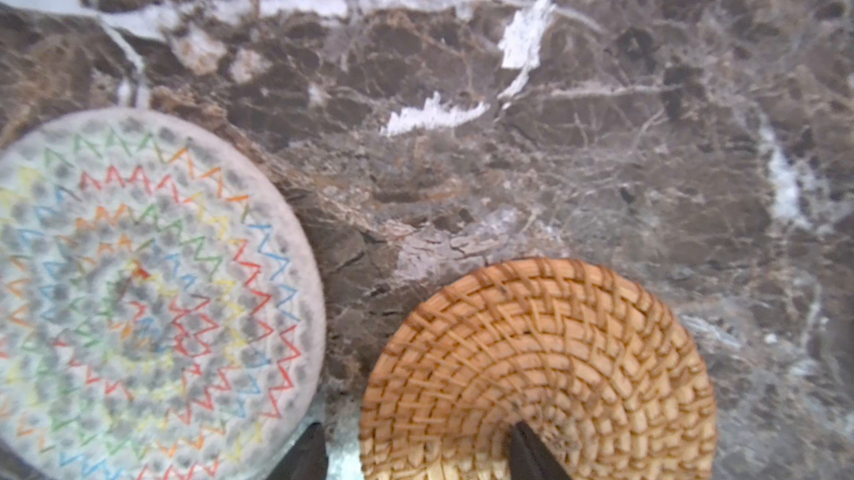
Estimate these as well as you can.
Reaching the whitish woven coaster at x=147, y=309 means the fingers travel 3 inches to the left, 1 inch up and 1 inch forward.
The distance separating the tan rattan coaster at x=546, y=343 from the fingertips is 2 inches.
